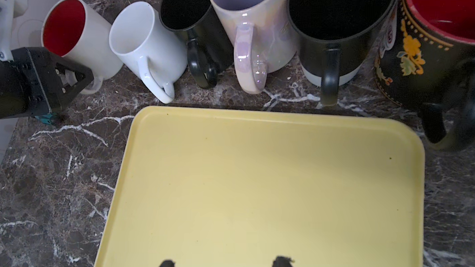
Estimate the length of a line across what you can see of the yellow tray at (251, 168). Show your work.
Actual span ≈ 39.1 cm
Edge pixels: (105, 225), (422, 229)
Span in pixels = √((422 − 105)² + (229 − 225)²) = 317 px
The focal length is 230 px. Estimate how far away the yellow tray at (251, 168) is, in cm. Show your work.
Depth = focal length × actual span ÷ span in pixels = 230 × 39.1 ÷ 317 = 28.4 cm
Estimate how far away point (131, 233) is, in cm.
33.3
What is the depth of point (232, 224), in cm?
28.2
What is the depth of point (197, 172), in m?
0.318
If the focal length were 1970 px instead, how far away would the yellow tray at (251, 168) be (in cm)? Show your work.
Depth = focal length × actual span ÷ span in pixels = 1970 × 39.1 ÷ 317 = 243.0 cm
